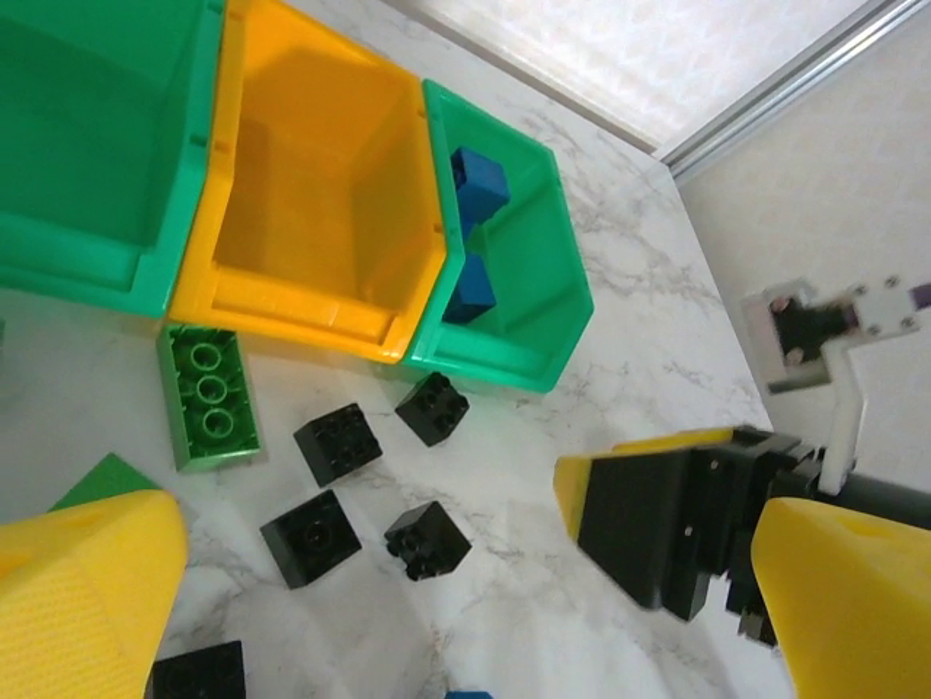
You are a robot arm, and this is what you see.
Suppose a detector swapped the horizontal pixel positions of the green lego @ [211, 421] and the blue lego @ [473, 297], with x growing rightward. Would the x-value it gives the green lego @ [211, 421] be too large or too small? Answer in JSON.
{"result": "too large"}
If the robot turned its wrist camera as little as possible so that the green lego @ [211, 421] just slipped out of view, would it turn right or left? Answer in JSON.
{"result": "right"}
